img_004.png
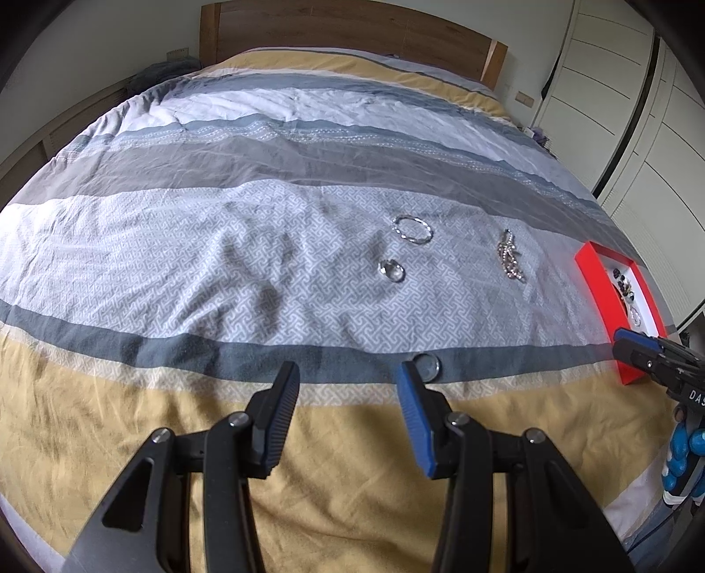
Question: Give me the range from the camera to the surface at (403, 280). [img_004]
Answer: It's 206 mm away.

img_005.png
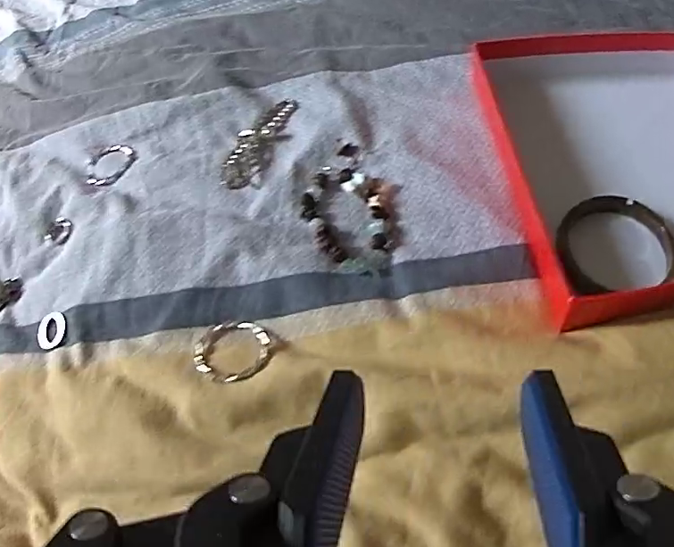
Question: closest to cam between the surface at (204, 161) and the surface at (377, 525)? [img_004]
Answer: It looks like the surface at (377, 525) is nearer.

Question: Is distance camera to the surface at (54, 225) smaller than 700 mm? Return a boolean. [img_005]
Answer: true

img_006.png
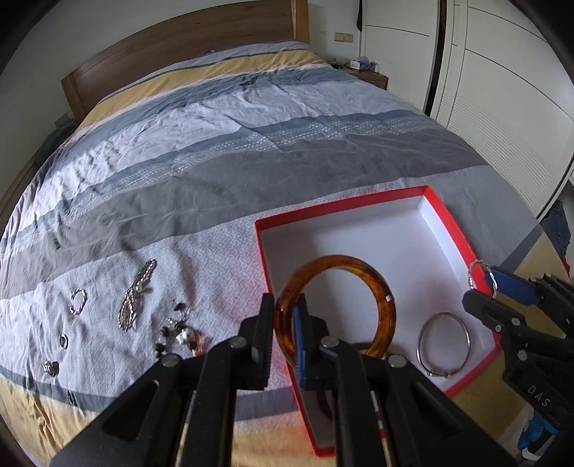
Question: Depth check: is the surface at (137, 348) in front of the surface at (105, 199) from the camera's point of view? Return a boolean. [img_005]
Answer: true

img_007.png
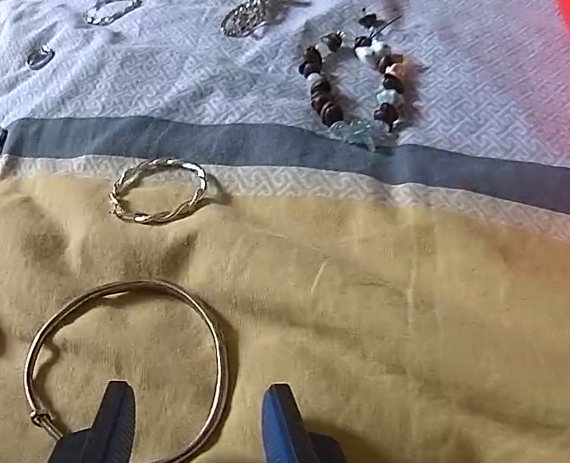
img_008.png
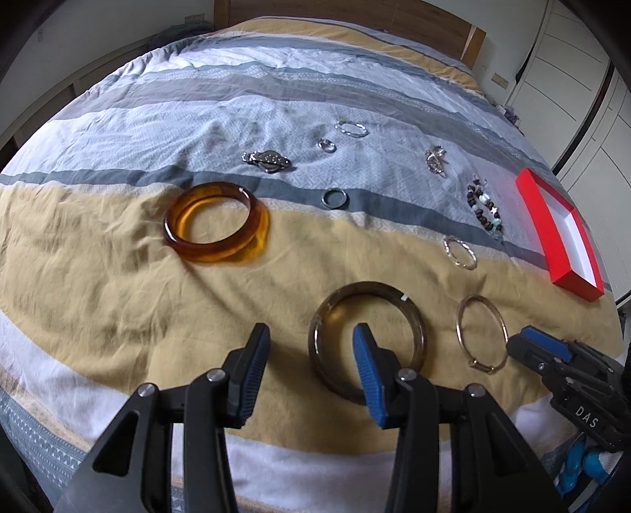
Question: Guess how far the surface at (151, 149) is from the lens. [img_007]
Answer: The surface at (151, 149) sits about 199 mm away.

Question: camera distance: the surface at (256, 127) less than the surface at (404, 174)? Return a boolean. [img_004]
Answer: false

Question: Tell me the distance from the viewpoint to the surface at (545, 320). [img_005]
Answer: Depth: 268 mm.

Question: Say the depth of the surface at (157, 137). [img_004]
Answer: That's 331 mm.

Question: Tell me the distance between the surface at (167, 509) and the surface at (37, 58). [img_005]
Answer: Straight line: 523 mm.

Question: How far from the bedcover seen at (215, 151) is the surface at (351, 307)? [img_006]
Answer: My estimate is 337 mm.

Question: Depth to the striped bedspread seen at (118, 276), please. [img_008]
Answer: 135 mm or so.

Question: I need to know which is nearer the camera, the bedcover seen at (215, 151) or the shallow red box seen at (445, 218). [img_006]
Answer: The shallow red box is closer to the camera.

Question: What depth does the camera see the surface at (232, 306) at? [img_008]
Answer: Somewhere near 138 mm.

